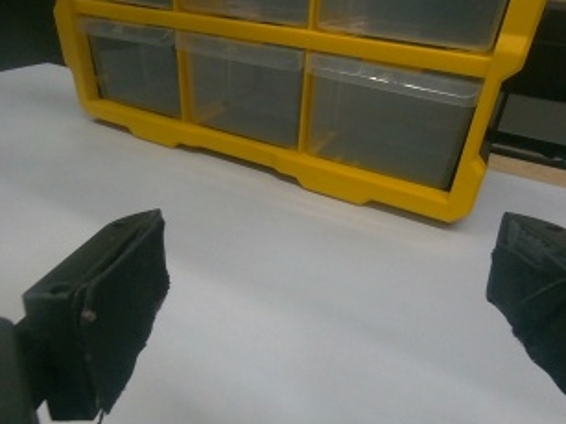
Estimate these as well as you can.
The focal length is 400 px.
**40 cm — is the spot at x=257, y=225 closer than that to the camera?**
yes

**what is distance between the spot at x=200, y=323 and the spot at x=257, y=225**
9.3 cm

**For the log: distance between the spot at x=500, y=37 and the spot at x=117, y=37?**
30.7 cm

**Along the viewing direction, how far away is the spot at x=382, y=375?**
18.9 cm

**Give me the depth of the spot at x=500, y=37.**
22.4 cm

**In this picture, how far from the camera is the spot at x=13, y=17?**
56.9 cm

